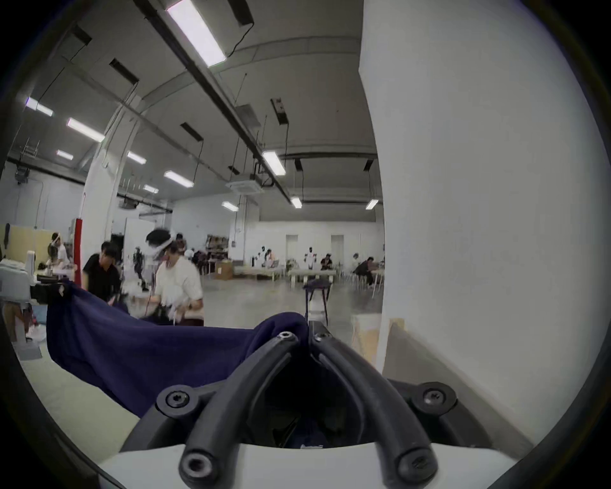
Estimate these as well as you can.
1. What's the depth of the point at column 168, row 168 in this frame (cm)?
~677 centimeters.
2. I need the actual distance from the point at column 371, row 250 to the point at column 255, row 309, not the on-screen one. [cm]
~688 centimeters.
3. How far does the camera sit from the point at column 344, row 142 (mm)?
~5918 millimeters.
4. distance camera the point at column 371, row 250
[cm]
~875 centimeters.
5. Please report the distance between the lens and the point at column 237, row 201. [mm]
~9692 millimeters.
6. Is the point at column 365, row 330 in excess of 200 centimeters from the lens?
Yes.
